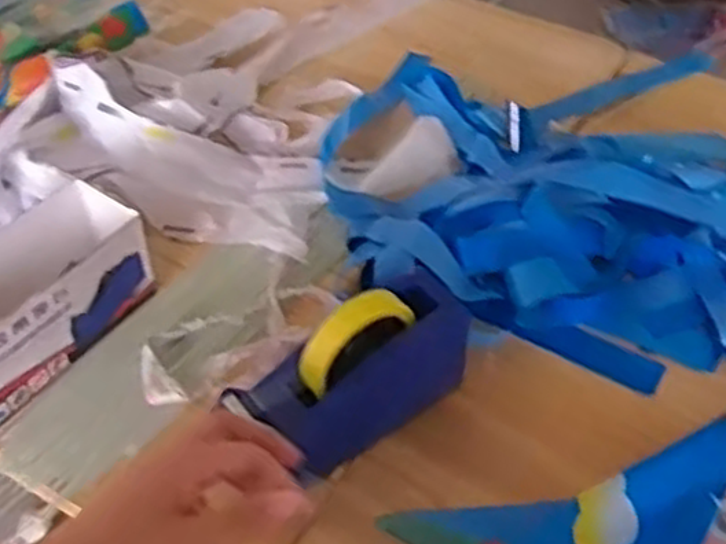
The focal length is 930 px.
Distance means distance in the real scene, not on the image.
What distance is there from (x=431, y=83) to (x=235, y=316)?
1.172 ft

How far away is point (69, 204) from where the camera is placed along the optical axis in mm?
789

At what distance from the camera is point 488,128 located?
95.0 cm

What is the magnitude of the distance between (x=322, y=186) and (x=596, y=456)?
0.36 m

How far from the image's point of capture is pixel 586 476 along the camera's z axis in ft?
2.46

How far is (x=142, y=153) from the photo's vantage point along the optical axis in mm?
863

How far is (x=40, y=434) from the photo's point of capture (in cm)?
74.5

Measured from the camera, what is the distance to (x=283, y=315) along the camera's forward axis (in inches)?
31.79

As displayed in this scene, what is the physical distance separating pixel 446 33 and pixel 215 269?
0.41 meters

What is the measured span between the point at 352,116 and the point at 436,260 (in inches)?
8.39

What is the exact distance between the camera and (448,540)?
69.8cm

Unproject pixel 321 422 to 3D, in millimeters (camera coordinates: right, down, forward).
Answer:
(-31, 108, 675)

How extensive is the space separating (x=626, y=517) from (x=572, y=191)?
12.50 inches

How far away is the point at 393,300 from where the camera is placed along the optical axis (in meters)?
0.69

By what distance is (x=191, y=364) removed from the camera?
767mm

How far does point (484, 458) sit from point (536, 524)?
75 millimetres

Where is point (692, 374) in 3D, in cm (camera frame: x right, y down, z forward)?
(27.5, 8.5, 78.6)

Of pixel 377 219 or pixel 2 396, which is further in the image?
pixel 377 219

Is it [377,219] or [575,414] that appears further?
[377,219]

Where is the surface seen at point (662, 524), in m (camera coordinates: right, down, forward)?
(0.219, 0.185, 0.694)
